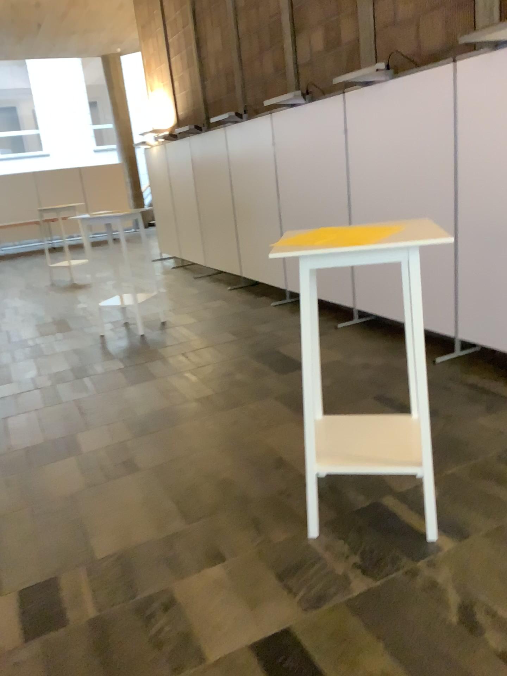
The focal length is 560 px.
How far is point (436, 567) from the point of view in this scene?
6.76ft

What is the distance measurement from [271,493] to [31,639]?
44.6 inches

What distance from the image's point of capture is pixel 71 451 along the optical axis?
3256 millimetres

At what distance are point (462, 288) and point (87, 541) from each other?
2863mm

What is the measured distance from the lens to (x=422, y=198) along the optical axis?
13.0ft

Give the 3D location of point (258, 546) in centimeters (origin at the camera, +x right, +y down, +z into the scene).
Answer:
(2, 85, 228)

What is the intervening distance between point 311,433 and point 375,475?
0.53m

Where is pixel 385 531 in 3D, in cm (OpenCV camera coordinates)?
(53, 79, 229)

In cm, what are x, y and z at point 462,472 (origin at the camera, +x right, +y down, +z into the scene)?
(96, 63, 261)

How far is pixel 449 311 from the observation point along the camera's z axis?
4078mm

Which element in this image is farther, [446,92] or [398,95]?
[398,95]

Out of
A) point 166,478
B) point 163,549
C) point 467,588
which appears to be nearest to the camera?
point 467,588

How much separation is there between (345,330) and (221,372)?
1283mm

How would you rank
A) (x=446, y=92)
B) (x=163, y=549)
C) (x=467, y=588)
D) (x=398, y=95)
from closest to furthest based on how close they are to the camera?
(x=467, y=588)
(x=163, y=549)
(x=446, y=92)
(x=398, y=95)

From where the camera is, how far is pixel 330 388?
3768 millimetres

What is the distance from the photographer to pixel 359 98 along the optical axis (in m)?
4.38

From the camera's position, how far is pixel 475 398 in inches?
133

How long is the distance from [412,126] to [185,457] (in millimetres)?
2707

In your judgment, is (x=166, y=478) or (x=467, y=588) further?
(x=166, y=478)

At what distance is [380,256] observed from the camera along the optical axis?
1.92 meters

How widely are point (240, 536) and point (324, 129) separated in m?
3.69

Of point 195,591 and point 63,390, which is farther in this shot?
point 63,390

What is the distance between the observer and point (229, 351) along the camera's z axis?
15.5ft
